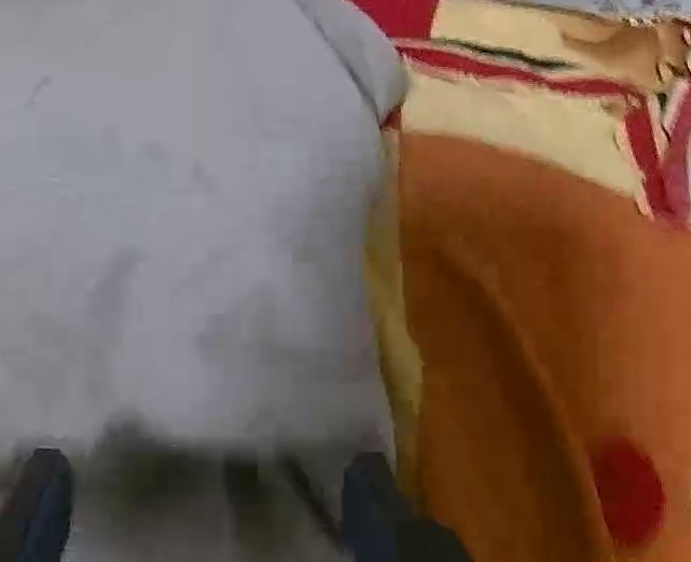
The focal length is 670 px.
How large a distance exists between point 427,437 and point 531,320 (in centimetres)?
5.4

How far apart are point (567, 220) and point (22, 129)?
192 millimetres

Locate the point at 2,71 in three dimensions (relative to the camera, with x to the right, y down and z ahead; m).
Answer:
(-0.119, -0.076, 0.205)

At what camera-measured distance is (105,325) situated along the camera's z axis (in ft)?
0.492

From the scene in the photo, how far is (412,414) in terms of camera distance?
18.2 cm

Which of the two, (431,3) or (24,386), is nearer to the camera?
(24,386)

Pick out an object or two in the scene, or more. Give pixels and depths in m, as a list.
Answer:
- blanket [674, 365]: 0.204 m

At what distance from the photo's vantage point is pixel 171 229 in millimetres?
169

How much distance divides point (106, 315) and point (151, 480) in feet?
0.143

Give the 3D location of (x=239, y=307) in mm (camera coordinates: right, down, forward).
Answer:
(-26, 7, 159)

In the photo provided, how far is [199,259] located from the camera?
0.165 metres

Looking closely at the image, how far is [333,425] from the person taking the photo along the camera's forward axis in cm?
14.8

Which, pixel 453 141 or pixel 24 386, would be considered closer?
pixel 24 386

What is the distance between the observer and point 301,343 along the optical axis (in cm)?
15.6

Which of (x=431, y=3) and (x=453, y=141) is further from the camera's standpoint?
(x=431, y=3)

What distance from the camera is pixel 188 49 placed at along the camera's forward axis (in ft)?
0.692

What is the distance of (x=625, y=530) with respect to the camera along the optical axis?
0.170 meters

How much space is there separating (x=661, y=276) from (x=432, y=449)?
0.375ft
